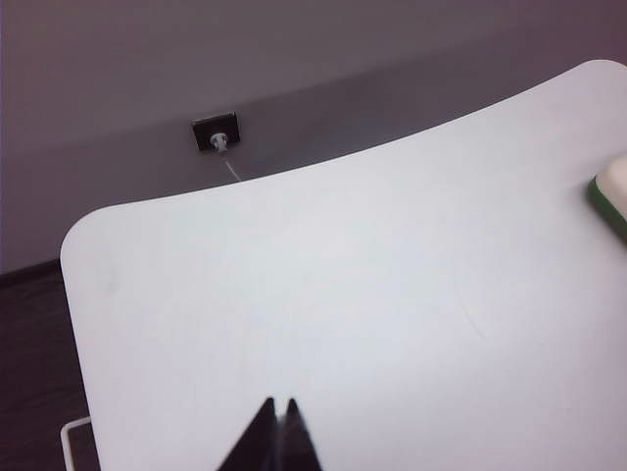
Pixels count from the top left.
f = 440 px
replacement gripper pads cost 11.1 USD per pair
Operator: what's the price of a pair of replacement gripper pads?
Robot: 11.1 USD
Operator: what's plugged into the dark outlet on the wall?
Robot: a pale plug with a cord
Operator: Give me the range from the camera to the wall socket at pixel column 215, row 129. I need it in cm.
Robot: 90.0 cm.
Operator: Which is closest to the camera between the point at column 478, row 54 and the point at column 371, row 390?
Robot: The point at column 371, row 390.
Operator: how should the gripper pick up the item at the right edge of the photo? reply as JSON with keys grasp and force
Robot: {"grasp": "close the fingers on two opposite sides", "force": "gentle at first, increase only if it slips"}
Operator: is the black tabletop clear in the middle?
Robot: The tabletop is white, not black, and its middle is clear.
